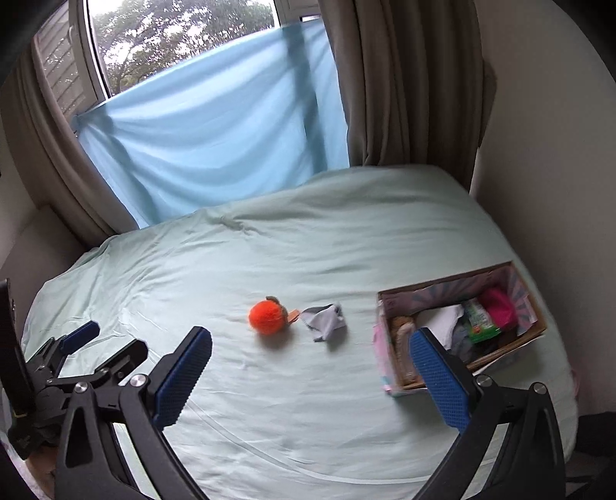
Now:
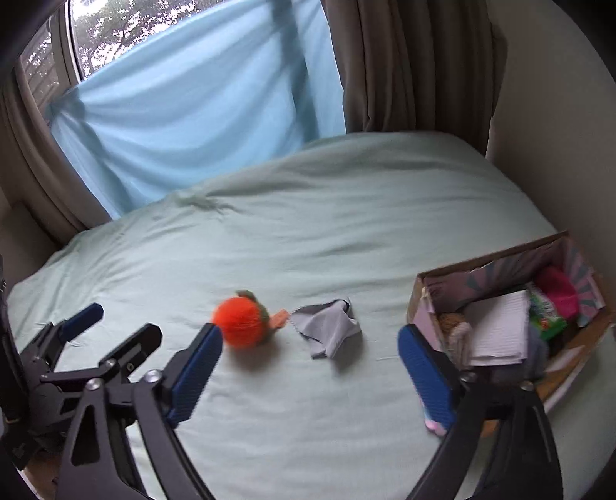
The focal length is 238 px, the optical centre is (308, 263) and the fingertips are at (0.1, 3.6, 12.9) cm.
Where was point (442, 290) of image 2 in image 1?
[396, 302]
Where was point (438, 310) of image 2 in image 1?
[392, 314]
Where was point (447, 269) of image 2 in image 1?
[398, 289]
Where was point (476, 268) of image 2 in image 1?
[417, 289]
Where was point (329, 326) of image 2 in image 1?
[325, 321]
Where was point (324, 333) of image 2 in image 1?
[322, 325]
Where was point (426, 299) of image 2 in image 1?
[380, 307]
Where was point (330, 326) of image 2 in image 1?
[326, 321]
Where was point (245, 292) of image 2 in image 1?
[271, 297]
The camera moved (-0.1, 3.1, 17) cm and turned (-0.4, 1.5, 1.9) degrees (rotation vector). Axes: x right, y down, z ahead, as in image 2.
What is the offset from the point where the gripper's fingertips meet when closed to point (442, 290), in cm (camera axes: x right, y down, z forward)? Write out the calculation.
Same point in image 1: (396, 302)
Lens distortion: too large to triangulate
Depth ≈ 23.5 cm
Right of the camera ≈ 15.2 cm
Down from the camera ≈ 3.1 cm
Offset = (right, down, depth) - fingertips = (15.2, 3.1, 23.5) - (0.1, 3.6, 12.9) = (15.1, -0.5, 10.6) cm
Is that point where the fingertips would close? no
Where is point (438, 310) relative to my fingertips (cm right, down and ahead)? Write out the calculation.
Same point in image 1: (392, 314)
Lens distortion: too large to triangulate
Depth ≈ 26.7 cm
Right of the camera ≈ 16.7 cm
Down from the camera ≈ 6.1 cm
Offset = (right, down, depth) - fingertips = (16.7, 6.1, 26.7) - (0.1, 3.6, 12.9) = (16.6, 2.5, 13.8) cm
Is that point where the fingertips would close? no
